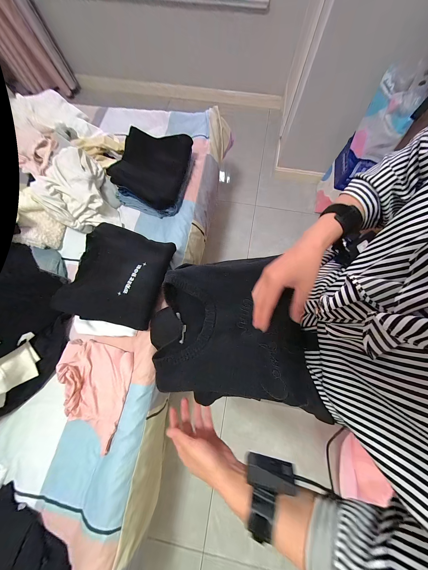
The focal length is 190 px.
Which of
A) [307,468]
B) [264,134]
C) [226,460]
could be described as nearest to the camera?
[226,460]

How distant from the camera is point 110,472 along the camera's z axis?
439 mm

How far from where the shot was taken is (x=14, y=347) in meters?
0.47

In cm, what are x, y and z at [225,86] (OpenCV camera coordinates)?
(12.2, -209.2, 195.5)

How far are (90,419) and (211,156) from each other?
0.98 meters

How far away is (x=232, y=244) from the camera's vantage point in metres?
1.14

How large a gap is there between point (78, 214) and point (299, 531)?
34.70 inches

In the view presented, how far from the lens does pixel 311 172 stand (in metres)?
1.16

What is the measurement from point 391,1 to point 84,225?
109.2cm

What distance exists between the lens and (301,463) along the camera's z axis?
28.94 inches

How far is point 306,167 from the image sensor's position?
3.709 feet

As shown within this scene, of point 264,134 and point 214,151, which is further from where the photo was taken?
point 264,134

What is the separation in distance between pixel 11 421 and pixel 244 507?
62.2 cm

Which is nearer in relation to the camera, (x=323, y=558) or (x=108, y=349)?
(x=323, y=558)

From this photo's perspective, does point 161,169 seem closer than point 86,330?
No

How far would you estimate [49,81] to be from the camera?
144.8 cm

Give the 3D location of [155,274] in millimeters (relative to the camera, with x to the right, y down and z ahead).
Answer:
(-165, -29, 519)

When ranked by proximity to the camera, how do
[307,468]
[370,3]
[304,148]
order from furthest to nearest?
[304,148], [307,468], [370,3]

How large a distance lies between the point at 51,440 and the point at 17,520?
14.3cm

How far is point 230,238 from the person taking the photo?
1.12 metres

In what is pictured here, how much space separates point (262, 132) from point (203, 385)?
4.812 feet

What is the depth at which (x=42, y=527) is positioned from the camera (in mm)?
427

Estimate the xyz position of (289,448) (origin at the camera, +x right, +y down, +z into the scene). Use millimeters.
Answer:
(313, 683, 773)
